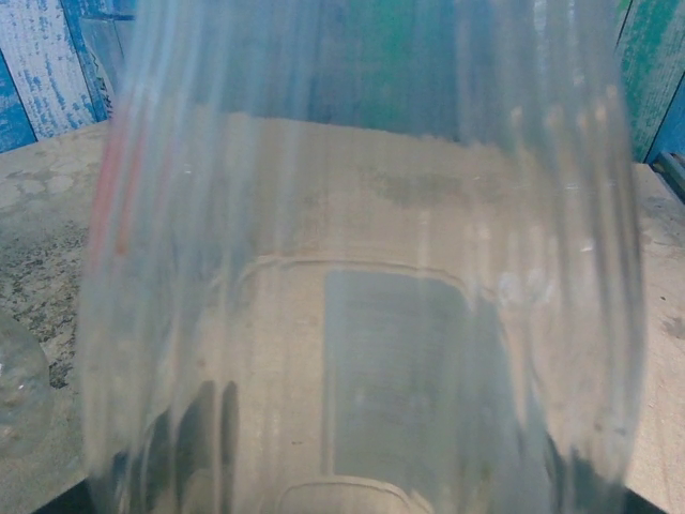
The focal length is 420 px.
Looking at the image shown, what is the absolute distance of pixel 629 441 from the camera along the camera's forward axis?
0.627 feet

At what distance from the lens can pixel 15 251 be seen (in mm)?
304

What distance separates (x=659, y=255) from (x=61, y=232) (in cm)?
47.5

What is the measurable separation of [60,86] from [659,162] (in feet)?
2.565

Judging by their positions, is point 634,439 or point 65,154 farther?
point 65,154

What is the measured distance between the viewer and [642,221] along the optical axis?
0.377m

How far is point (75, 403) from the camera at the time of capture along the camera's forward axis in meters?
0.198

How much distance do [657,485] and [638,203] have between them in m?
0.313

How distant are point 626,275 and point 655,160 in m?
0.356

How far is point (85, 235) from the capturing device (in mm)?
327

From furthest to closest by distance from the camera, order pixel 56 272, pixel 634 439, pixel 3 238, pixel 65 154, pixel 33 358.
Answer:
pixel 65 154, pixel 3 238, pixel 56 272, pixel 33 358, pixel 634 439

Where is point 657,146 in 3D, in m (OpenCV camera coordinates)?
(0.413, -0.147, 0.545)

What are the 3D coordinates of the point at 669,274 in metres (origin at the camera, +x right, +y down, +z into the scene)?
(0.241, 0.013, 0.306)

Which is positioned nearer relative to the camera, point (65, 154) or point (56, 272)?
point (56, 272)

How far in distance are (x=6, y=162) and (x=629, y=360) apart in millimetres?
588

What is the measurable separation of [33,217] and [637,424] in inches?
17.43

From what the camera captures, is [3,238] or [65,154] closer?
[3,238]

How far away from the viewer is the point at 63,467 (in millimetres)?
172

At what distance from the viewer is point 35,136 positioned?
51.4 cm

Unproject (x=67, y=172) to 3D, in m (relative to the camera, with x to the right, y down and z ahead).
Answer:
(-0.285, -0.087, 0.426)

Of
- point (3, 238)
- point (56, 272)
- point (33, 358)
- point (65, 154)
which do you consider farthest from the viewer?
point (65, 154)

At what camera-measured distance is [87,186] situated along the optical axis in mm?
401

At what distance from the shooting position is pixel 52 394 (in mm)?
201
